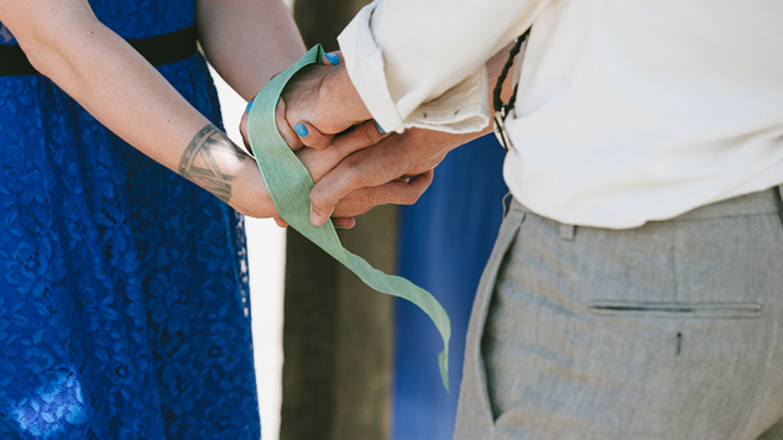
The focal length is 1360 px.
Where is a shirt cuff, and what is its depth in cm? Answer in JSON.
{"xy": [427, 114], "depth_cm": 122.8}
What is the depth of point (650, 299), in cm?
114.1
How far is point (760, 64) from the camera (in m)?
1.111
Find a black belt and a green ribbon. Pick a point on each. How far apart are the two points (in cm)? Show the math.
Black belt: pixel (24, 66), depth ≈ 134.1 cm
Green ribbon: pixel (297, 203), depth ≈ 137.8 cm
Gap across the image ≈ 30.1 cm
Depth gap = 137.8 - 134.1 = 3.7 cm
Distance = √(gap across the image² + depth gap²) = √(30.1² + 3.7²) = 30.3 cm
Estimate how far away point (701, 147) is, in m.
1.122
